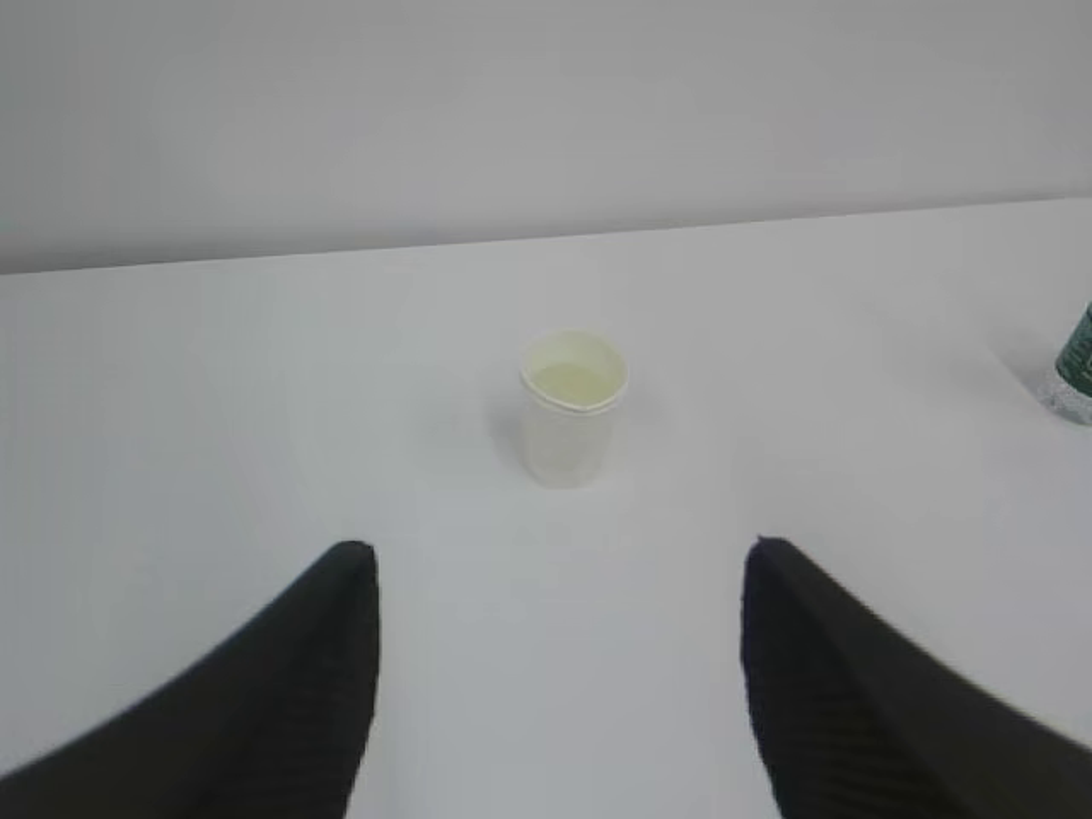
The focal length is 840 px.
**Question:** Jaw opening for the cup located at (574, 376)? A rough figure will do. Tell me briefly.
**Answer:** Side to side, the width of the cup located at (574, 376) is about 6 cm.

**Question:** Please, the length of the cup located at (574, 376)? A rough figure will do. Tell me briefly.
**Answer:** Taking its longest dimension, the cup located at (574, 376) measures about 10 cm.

